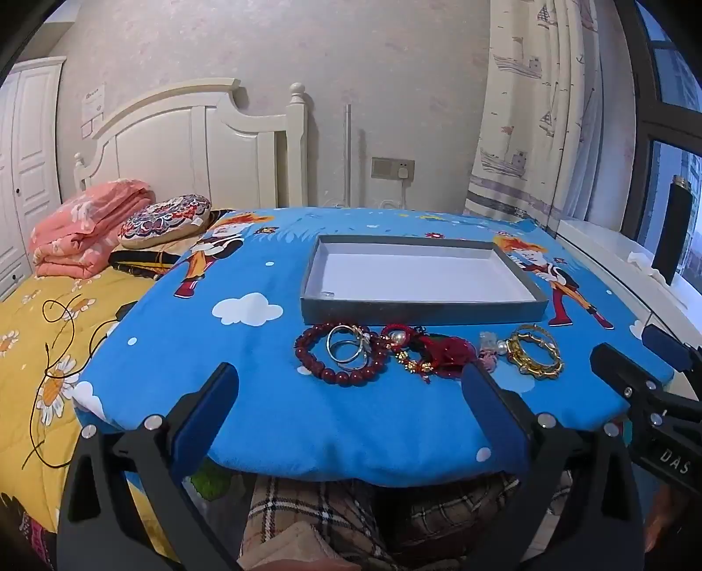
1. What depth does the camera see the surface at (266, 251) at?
About 42.6 centimeters.
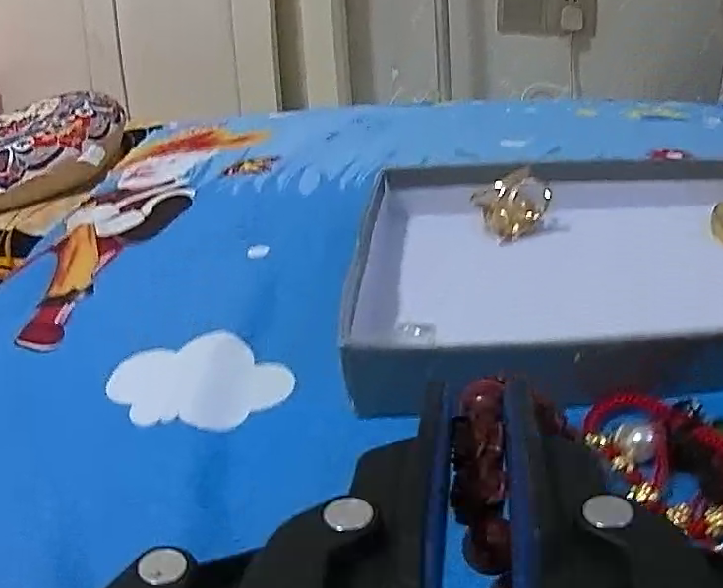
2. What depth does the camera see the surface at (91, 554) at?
About 17.6 centimeters.
